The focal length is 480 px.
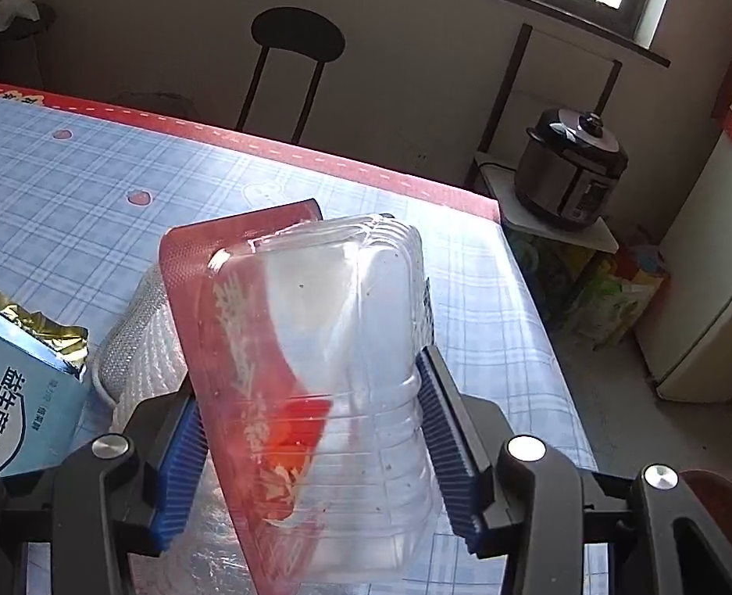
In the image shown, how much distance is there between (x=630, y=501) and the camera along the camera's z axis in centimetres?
7.4

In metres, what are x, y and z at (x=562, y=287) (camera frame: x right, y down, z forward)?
(0.639, -0.018, 1.471)

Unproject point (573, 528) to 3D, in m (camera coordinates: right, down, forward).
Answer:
(0.033, 0.037, 0.064)

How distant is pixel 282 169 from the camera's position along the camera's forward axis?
53.8cm

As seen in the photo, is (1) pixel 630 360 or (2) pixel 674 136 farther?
(1) pixel 630 360

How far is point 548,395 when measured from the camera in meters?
0.36

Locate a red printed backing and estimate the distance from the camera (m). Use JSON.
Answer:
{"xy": [313, 410], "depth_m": 0.103}

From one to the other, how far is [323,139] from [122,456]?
143.8cm

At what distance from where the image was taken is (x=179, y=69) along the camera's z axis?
1.21 metres

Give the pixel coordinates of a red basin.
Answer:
(723, 518)

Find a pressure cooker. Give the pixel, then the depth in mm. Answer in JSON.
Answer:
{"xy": [571, 166], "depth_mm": 1075}

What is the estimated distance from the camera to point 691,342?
131.2 centimetres

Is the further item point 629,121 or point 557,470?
point 629,121

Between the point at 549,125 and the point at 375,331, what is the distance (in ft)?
3.86

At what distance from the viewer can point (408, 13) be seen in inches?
44.85

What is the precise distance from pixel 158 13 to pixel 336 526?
1.40 metres

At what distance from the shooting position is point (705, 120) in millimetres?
1320

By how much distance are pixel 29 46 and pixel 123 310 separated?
1.25 metres

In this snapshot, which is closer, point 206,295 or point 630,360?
point 206,295

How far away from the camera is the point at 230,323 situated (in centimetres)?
9.6

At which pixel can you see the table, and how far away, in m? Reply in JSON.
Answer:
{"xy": [19, 190], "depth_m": 0.403}

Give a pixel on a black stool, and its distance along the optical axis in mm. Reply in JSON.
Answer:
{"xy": [298, 41], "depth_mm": 1022}
